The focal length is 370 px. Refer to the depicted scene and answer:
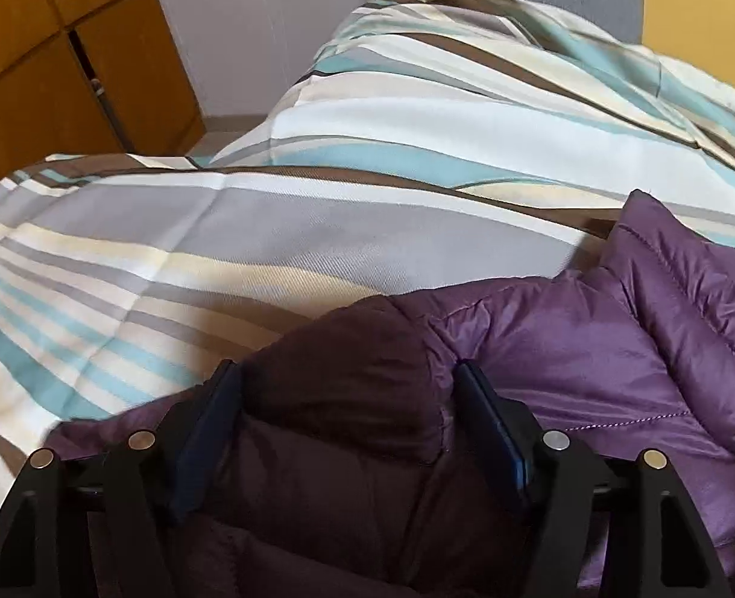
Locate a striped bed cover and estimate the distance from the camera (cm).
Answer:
(288, 232), 16.2 cm

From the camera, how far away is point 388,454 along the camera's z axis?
0.109 m

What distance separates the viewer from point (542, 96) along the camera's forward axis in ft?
0.955

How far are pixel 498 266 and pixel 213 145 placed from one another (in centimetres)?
139.4

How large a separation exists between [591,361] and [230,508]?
4.62 inches

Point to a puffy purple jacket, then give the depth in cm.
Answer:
(619, 353), 9.7 cm

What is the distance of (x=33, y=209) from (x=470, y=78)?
421 millimetres

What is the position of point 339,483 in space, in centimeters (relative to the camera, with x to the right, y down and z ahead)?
(-0.8, 5.6, 10.3)

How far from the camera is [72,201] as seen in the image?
0.213 m

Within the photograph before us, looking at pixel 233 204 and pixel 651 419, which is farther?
pixel 233 204

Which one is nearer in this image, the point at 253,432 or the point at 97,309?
the point at 253,432

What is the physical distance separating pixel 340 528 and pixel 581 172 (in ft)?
0.772

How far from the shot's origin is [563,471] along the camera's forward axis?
0.066 meters

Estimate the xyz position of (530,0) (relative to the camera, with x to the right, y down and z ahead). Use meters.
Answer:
(0.262, -0.453, 0.394)

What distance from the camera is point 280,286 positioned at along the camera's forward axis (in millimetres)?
144

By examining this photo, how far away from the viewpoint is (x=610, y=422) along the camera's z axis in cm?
9.1

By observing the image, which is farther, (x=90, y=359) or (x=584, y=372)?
(x=90, y=359)

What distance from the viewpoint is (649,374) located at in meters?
0.093

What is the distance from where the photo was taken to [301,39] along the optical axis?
0.898 m
